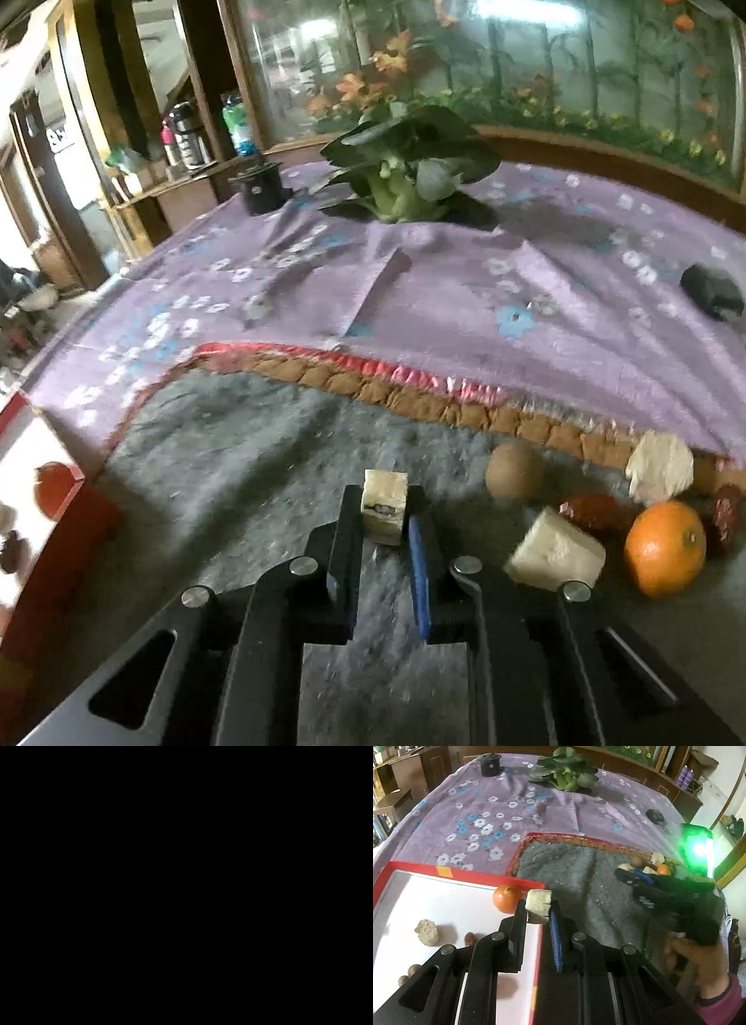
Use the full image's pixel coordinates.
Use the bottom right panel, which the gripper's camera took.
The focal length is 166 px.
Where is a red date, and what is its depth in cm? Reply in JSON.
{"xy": [470, 938], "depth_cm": 15.3}
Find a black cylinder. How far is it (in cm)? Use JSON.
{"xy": [490, 764], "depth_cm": 40.0}
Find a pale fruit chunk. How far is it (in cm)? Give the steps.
Position in the image: (539, 904)
Opposite edges: (525, 905), (550, 907)
Size in pixels = √((550 − 525)² + (907 − 905)²) = 25 px
Actual size ≈ 1.6 cm
Depth = focal length × actual size ÷ size in pixels = 166 × 1.6 ÷ 25 = 10.6 cm
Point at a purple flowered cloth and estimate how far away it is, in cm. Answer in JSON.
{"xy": [490, 809], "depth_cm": 32.5}
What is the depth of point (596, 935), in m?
0.185
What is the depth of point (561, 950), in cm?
7.2
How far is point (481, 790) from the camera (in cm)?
37.2
